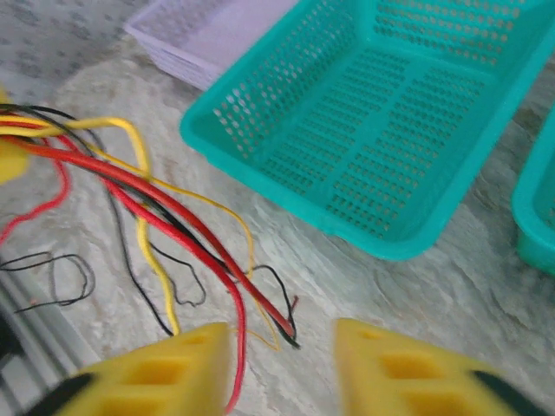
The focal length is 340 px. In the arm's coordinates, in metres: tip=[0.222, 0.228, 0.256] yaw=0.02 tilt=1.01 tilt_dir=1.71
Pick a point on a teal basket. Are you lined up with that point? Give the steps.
Teal basket: at (362, 114)
Where the gripper would land, going straight down: (337, 389)
Gap right in the image ≈ 0.066 m
Gap up in the image ≈ 0.304 m
Image right, in the arm's axes = (cos(yaw), sin(yaw)) = (cos(0.02), sin(0.02)) = (1.000, 0.020)
Image up, in the arm's axes = (-sin(yaw), cos(yaw)) = (-0.020, 1.000)
Move = gap right × image right + gap up × image up = 0.066 × (1.000, 0.020) + 0.304 × (-0.020, 1.000) = (0.060, 0.305) m
New position = tip + move = (0.222, 0.228) + (0.060, 0.305) = (0.282, 0.533) m
Distance to move = √(0.060² + 0.305²) = 0.311 m
Lined up (within 0.02 m)? 0.311 ≥ 0.02, so no
